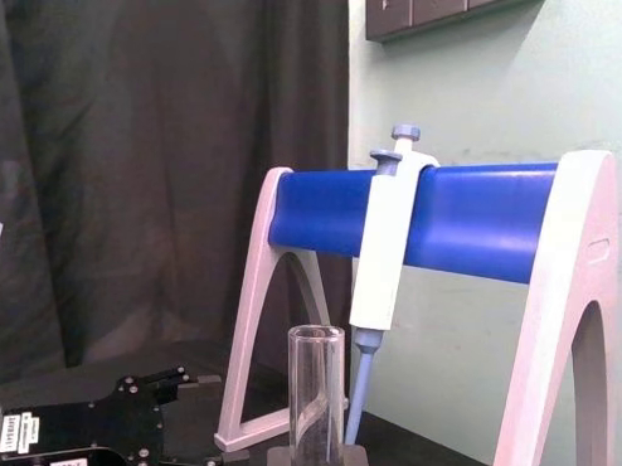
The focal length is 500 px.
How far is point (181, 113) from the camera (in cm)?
74.2
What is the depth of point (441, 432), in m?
0.879
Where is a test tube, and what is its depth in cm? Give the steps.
Pixel: (314, 345)
Endpoints: (291, 444), (341, 443)
Size in the image = √((341 - 291)² + (444 - 443)²) = 50 px
Physical size ≈ 1.4 cm
Distance from the camera = focal length · physical size / size in the image = 500 · 1.4 / 50 = 14.0 cm
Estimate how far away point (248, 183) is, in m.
0.819
